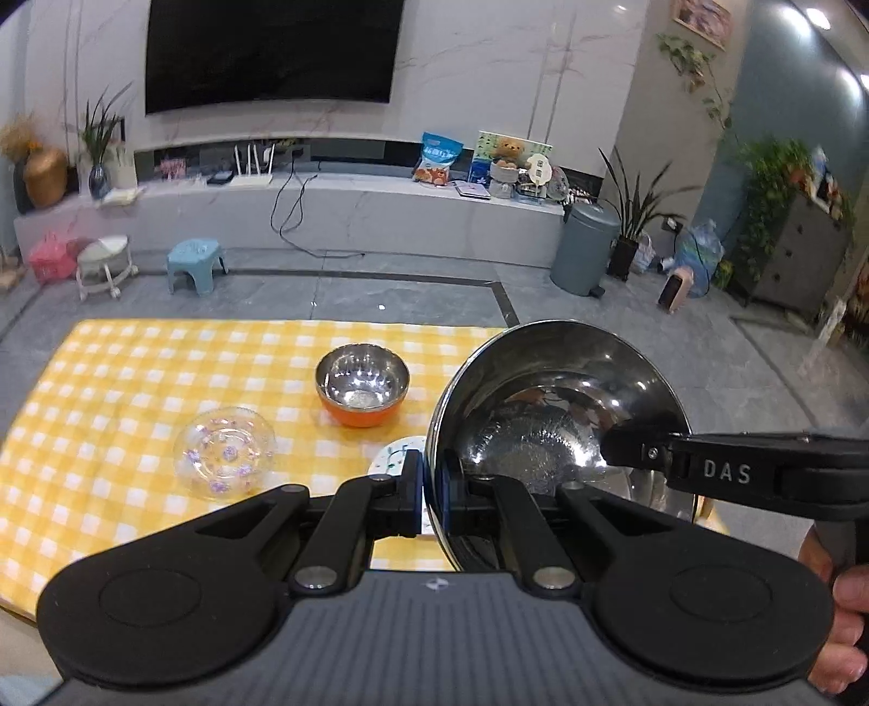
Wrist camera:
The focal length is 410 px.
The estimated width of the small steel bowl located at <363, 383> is 122 millimetres.
